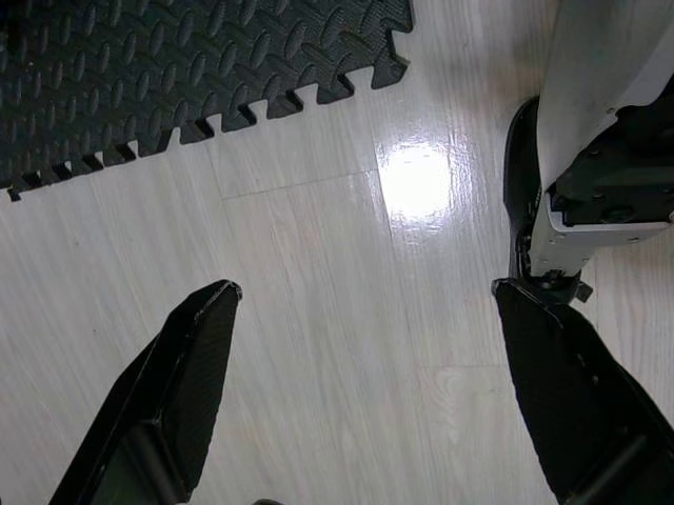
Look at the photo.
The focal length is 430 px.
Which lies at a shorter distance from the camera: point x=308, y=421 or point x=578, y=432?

Point x=578, y=432

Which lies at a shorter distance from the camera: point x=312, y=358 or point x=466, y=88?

Point x=466, y=88

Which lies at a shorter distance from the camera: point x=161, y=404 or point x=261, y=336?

Point x=161, y=404

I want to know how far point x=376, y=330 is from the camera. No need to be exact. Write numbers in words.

Fifty-seven centimetres

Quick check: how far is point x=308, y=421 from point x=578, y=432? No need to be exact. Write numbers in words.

Sixty-three centimetres

